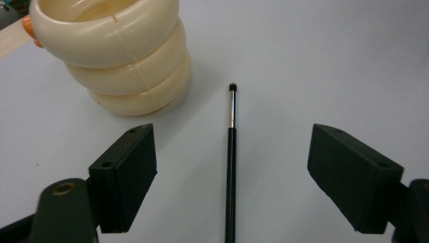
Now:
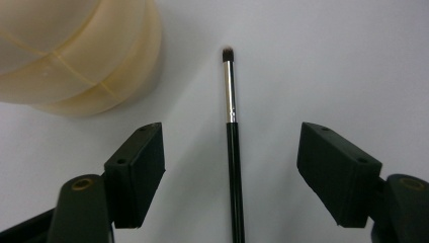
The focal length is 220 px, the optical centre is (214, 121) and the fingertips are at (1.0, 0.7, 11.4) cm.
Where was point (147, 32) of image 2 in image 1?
[182, 66]
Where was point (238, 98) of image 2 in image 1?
[238, 114]
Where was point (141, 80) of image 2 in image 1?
[173, 96]
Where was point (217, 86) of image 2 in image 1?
[223, 106]
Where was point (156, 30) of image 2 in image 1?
[187, 68]
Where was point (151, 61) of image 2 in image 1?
[182, 85]
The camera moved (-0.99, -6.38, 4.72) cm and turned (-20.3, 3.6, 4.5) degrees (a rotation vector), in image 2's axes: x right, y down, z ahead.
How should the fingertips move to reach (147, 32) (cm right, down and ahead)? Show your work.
Same point in image 1: (182, 66)
Lens distortion: small
With the camera's turn undone = (182, 66) rotated by (20.3, -3.6, -4.5) degrees = (152, -27)
Disparity in y = -27 - 32 = -59 px
Pixels from centre = -27 - 121 = -148 px
Depth = (focal length * move down - pixels from centre * move ahead) / disparity = (220 * (-6.38) - (-148) * 4.72) / (-59) = (-1403.6 - (-698.56)) / (-59) = -705.04 / (-59) = 11.9 cm
Right of the camera = (x - centre x) * depth / focal length = (147 - 214) * 11.9 / 220 = -3.6 cm
Down from the camera = (y - centre y) * depth / focal length = (32 - 121) * 11.9 / 220 = -4.8 cm
From the fingertips = (right, down, depth) - fingertips = (-3.6, -4.8, 11.9) - (1.0, 0.7, 11.4) = (-4.6, -5.5, 0.5) cm
Between the fingers? no
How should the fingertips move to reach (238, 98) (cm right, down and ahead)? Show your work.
Same point in image 1: (238, 114)
Lens distortion: small
With the camera's turn undone = (238, 114) rotated by (20.3, -3.6, -4.5) degrees = (221, 30)
Disparity in y = 30 - 98 = -68 px
Pixels from centre = 30 - 121 = -91 px
Depth = (focal length * move down - pixels from centre * move ahead) / disparity = (220 * (-6.38) - (-91) * 4.72) / (-68) = (-1403.6 - (-429.52)) / (-68) = -974.08 / (-68) = 14.3 cm
Right of the camera = (x - centre x) * depth / focal length = (238 - 214) * 14.3 / 220 = 1.6 cm
Down from the camera = (y - centre y) * depth / focal length = (98 - 121) * 14.3 / 220 = -1.5 cm
From the fingertips = (right, down, depth) - fingertips = (1.6, -1.5, 14.3) - (1.0, 0.7, 11.4) = (0.6, -2.2, 2.9) cm
Between the fingers? no
